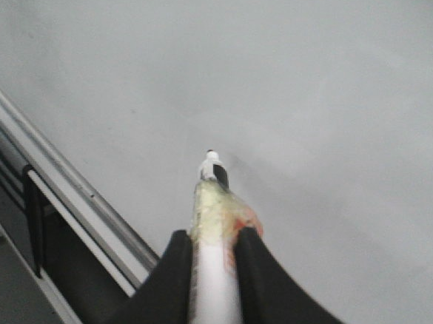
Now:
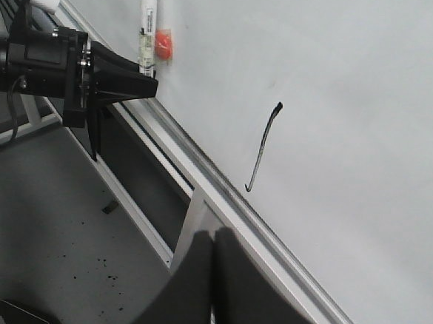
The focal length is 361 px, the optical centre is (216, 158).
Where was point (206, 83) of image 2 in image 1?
[158, 170]
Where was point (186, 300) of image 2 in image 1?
on the gripper
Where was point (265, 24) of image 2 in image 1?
[217, 93]
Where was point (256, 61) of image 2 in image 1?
[211, 136]
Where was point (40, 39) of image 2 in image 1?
moved
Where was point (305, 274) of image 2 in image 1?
out of view
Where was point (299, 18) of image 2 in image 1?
[254, 81]
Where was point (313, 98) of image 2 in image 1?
[282, 172]
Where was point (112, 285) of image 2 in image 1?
out of view
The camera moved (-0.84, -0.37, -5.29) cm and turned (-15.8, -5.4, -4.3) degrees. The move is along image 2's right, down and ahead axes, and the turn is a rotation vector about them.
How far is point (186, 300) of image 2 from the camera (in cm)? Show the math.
Match in image 1: it moves with the camera, so can't triangulate
Estimated depth ~ 7.3 cm
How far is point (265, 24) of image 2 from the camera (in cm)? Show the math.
Match in image 1: (217, 93)
Lens distortion: small
With the camera's turn undone = (217, 93) rotated by (15.8, 5.4, 4.3) degrees = (262, -17)
Shift in y = -17 - 24 = -41 px
Pixels from centre = -17 - 158 = -175 px
Depth = (focal length * move down - pixels from centre * move ahead) / shift = (361 * (-0.37) - (-175) * (-5.29)) / (-41) = (-133.57 - 925.75) / (-41) = -1059.32 / (-41) = 25.8 cm
